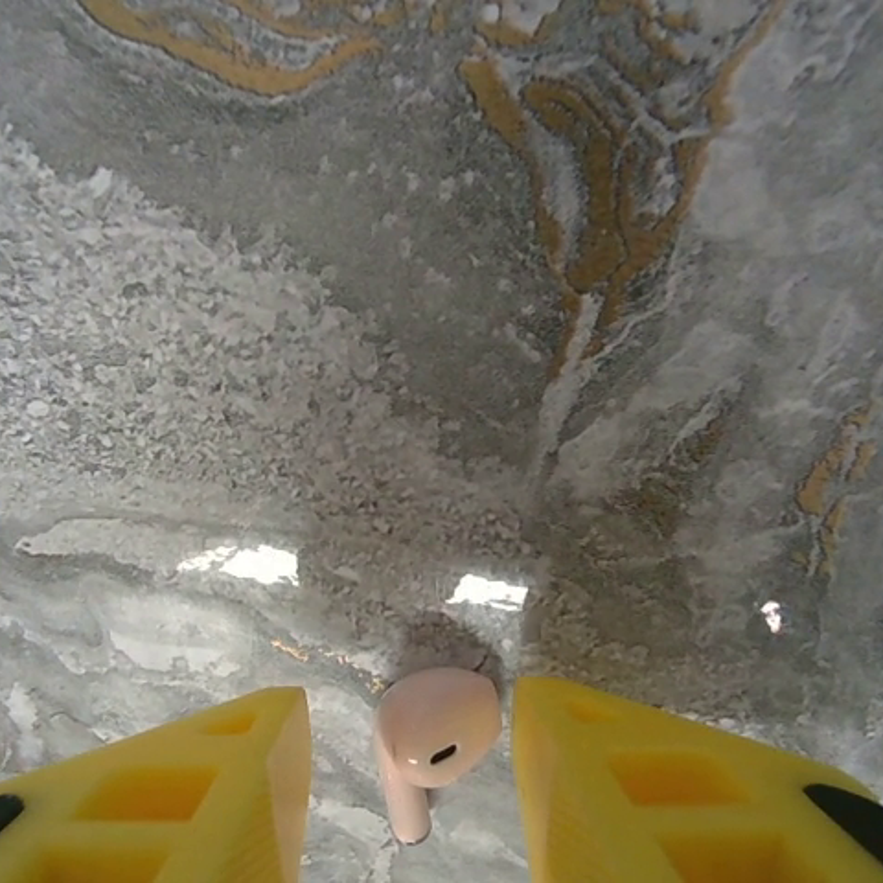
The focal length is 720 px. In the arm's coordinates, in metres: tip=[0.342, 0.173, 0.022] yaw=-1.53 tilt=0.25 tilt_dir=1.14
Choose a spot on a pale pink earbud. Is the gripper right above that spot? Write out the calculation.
Pale pink earbud: at (433, 727)
Spot straight below the gripper: (409, 714)
Error right in the picture ~ 0.003 m
Error up in the picture ~ 0.000 m
Picture right, in the arm's axes = (cos(yaw), sin(yaw)) = (cos(-1.53), sin(-1.53)) = (0.041, -0.999)
Picture up, in the arm's axes = (-sin(yaw), cos(yaw)) = (0.999, 0.041)
Move = error right * picture right + error up * picture up = 0.003 * (0.041, -0.999) + 0.000 * (0.999, 0.041) = (0.000, -0.003) m
Goal = tip + move = (0.342, 0.173) + (0.000, -0.003) = (0.342, 0.170) m
Length of the move = sqrt(0.000**2 + (-0.003)**2) = 0.003 m
Lined up (within 0.02 m)? 0.003 < 0.02, so yes
